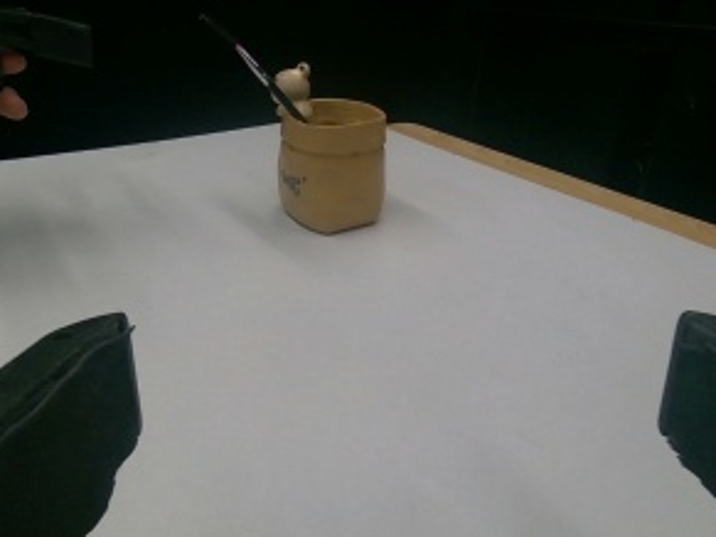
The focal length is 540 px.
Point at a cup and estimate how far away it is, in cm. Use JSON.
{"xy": [333, 146], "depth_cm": 34.8}
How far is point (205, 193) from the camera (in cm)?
44.5
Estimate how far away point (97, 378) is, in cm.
7.6
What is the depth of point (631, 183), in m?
1.468
